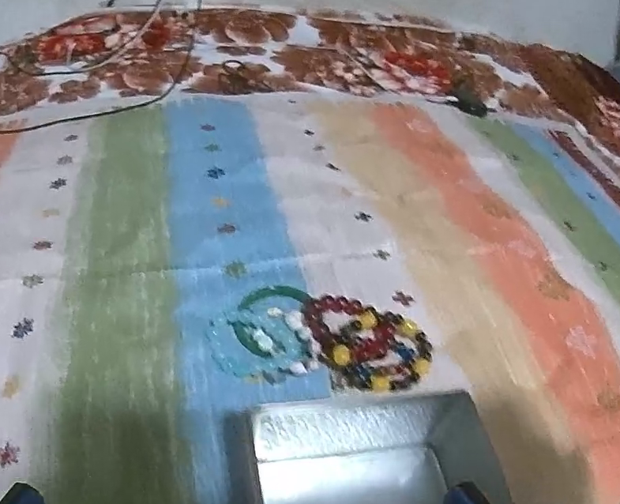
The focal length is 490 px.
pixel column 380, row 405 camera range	28cm
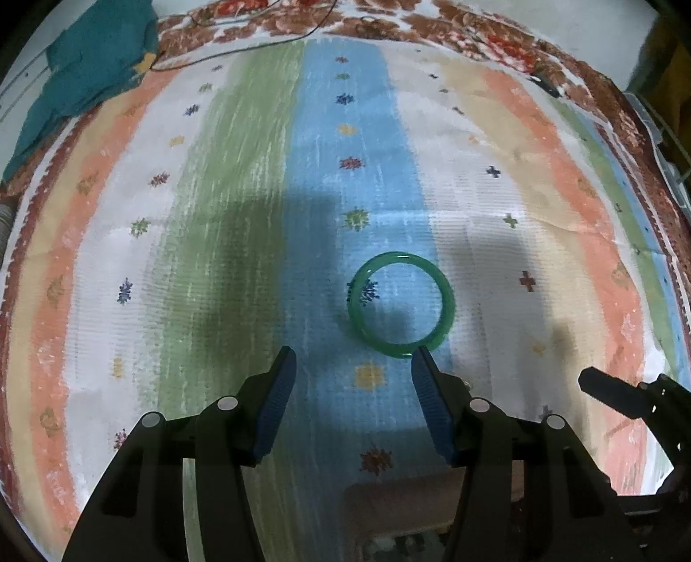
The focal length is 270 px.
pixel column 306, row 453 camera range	14cm
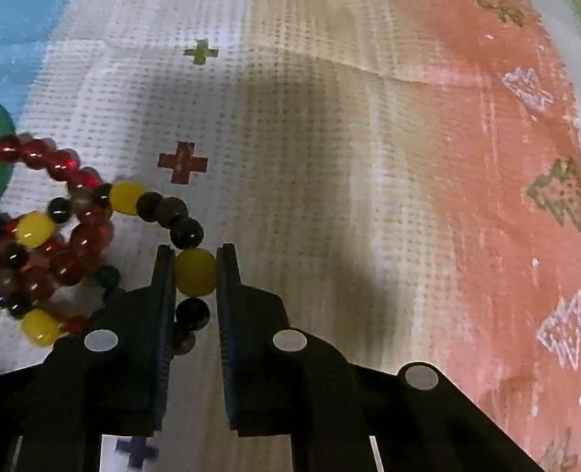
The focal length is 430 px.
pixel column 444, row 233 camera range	17cm
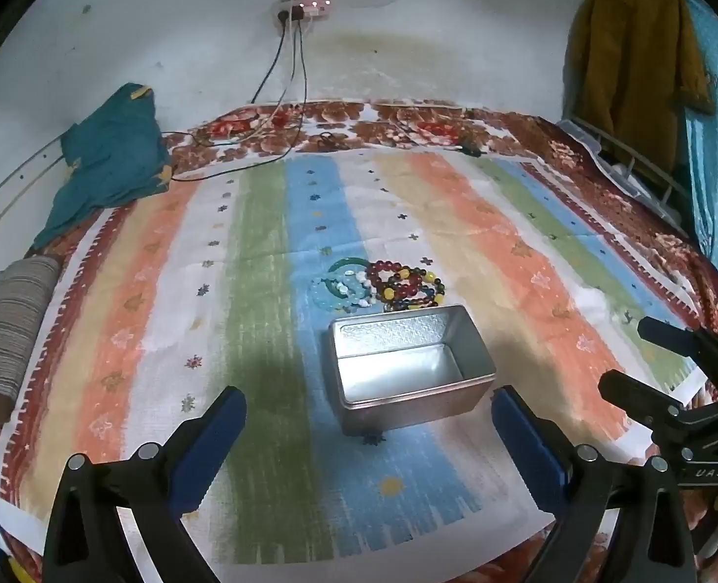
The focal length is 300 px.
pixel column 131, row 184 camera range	60cm
